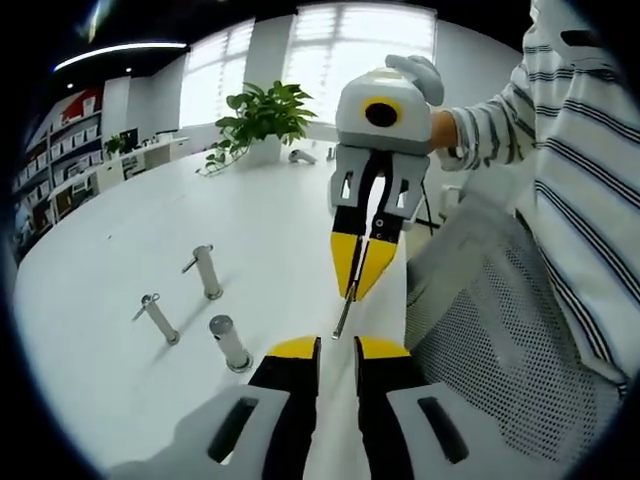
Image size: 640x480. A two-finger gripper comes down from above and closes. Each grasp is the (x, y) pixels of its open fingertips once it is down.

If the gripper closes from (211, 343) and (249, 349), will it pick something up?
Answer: Yes

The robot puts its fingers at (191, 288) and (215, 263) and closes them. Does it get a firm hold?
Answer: No

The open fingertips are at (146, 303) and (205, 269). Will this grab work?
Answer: No

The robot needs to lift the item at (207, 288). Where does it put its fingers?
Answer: [[191, 272], [220, 273]]

